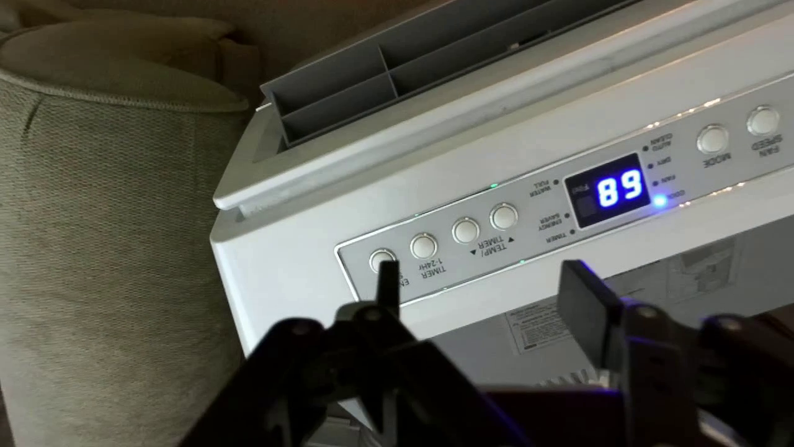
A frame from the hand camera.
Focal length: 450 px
Before I do anything, I need to know how wide the display is. (in centimeters) Tell me briefly.
Answer:
The physical width of the display comes out to 4.0 centimetres.
